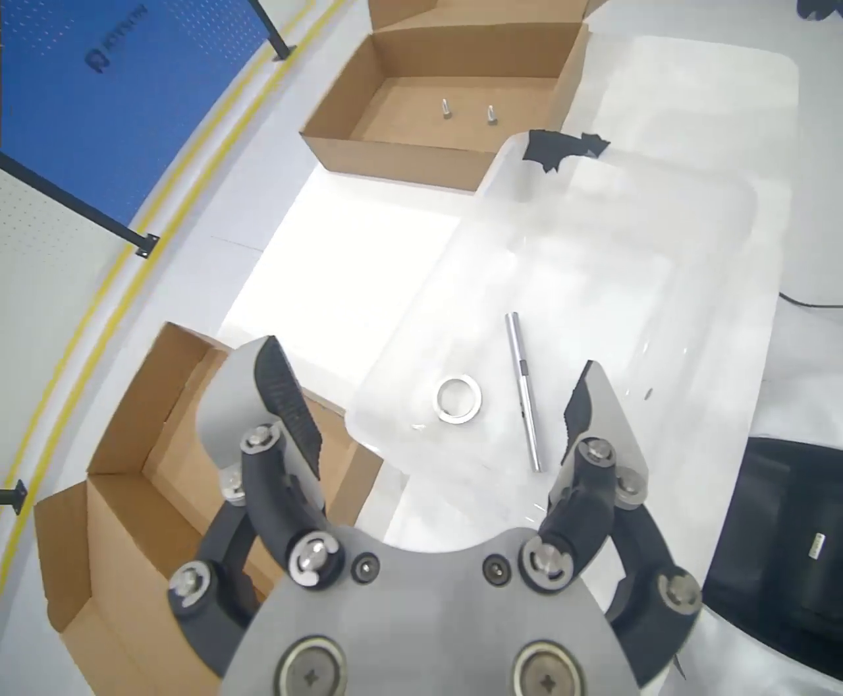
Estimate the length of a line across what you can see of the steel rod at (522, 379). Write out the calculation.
Actual span ≈ 14.9 cm
Endpoints: (511, 312), (539, 472)
Apparent span = sqrt((539 - 511)^2 + (472 - 312)^2) = 162 px
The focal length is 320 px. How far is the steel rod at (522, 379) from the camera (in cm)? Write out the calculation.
Distance from the camera = focal length * actual span / apparent span = 320 * 14.9 / 162 = 29.4 cm
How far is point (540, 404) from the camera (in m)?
0.286
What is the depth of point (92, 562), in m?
0.355
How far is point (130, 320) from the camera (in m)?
1.432
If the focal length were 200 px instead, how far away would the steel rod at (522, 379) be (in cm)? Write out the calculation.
Distance from the camera = focal length * actual span / apparent span = 200 * 14.9 / 162 = 18.4 cm
